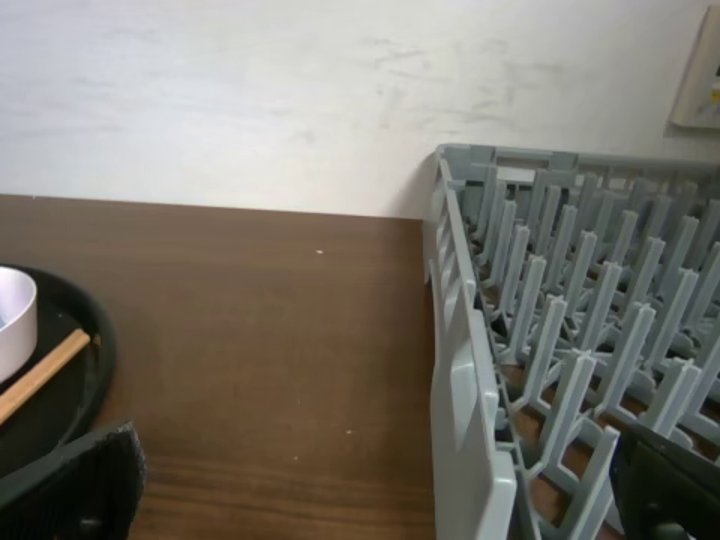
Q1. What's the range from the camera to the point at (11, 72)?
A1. 559 millimetres

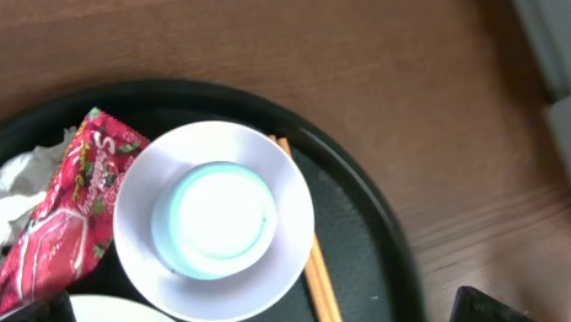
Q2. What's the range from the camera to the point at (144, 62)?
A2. 296 millimetres

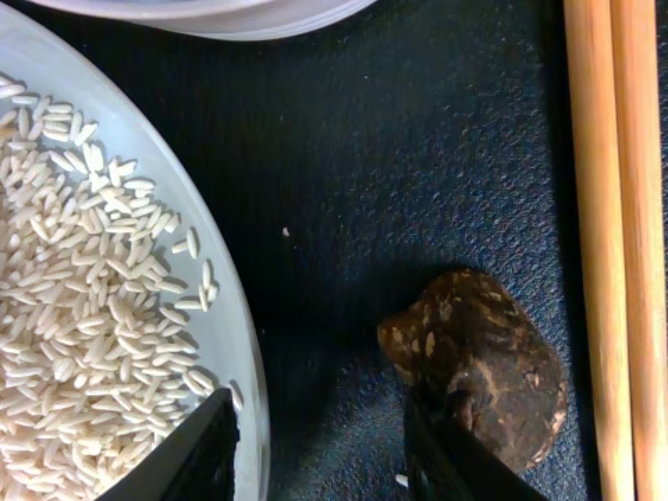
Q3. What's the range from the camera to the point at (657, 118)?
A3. 89 millimetres

